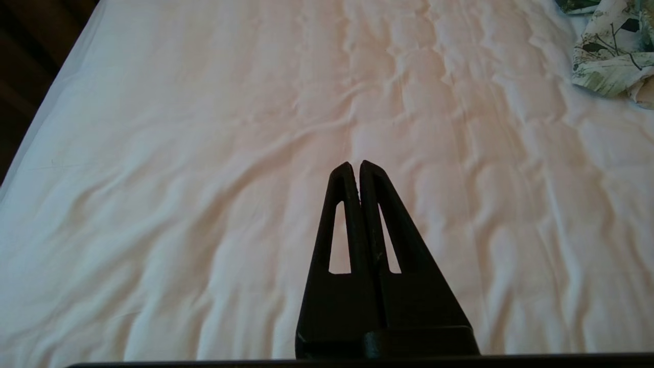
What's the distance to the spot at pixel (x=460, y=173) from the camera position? 32.4 centimeters
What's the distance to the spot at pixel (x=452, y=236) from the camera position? 28.9 centimeters
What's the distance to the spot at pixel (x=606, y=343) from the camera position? 24.4 centimeters
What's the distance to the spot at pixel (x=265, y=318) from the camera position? 25.8 centimeters
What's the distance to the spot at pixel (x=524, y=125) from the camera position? 35.7 centimeters
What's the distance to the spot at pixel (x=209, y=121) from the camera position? 35.9 centimeters
